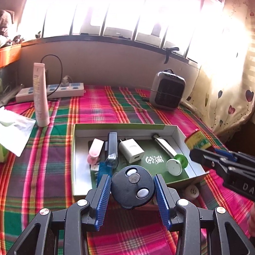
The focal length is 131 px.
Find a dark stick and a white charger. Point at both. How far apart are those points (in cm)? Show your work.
Dark stick: pixel (111, 145), depth ≈ 22.5 cm
White charger: pixel (130, 150), depth ≈ 23.4 cm
Difference across the image ≈ 3.4 cm
Depth difference = 23.4 − 22.5 = 0.9 cm
Total distance = √(difference across the image² + depth difference²) = √(3.4² + 0.9²) = 3.5 cm
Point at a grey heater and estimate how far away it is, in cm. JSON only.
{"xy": [167, 93], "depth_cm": 41.6}
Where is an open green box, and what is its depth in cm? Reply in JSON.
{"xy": [81, 160], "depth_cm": 21.7}
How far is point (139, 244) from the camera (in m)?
0.139
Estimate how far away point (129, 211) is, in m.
0.174
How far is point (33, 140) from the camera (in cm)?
22.0
